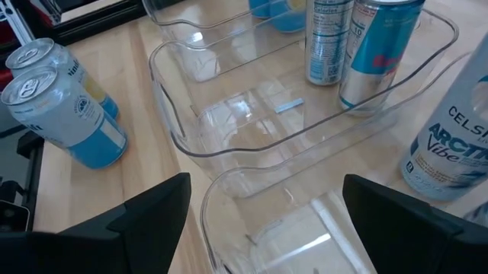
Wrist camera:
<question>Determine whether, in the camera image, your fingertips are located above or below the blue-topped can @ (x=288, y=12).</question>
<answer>below</answer>
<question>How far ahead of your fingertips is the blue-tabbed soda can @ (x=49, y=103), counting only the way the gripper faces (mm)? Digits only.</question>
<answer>137</answer>
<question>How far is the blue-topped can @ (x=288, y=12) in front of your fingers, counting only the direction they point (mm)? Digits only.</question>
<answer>349</answer>
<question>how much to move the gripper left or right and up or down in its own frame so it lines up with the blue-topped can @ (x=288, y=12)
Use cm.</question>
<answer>right 5.8 / up 10.6</answer>
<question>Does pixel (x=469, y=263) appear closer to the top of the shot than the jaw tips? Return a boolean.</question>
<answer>false</answer>
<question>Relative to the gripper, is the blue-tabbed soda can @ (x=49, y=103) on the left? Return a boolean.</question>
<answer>true</answer>
